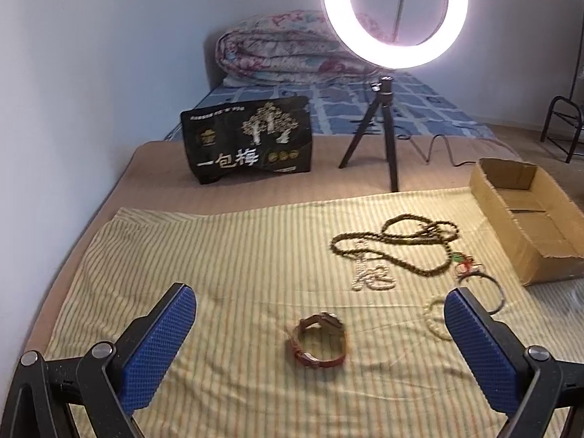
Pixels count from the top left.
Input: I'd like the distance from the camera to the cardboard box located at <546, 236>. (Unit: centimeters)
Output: 41.1cm.
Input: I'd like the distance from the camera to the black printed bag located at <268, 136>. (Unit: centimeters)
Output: 52.7cm.
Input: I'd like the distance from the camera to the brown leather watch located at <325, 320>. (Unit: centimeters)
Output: 29.4cm.
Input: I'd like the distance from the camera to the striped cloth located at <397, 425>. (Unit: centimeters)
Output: 21.3cm.
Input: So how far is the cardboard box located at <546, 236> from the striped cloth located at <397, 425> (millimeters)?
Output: 410mm.
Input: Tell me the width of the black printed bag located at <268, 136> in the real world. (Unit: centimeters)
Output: 12.2cm.
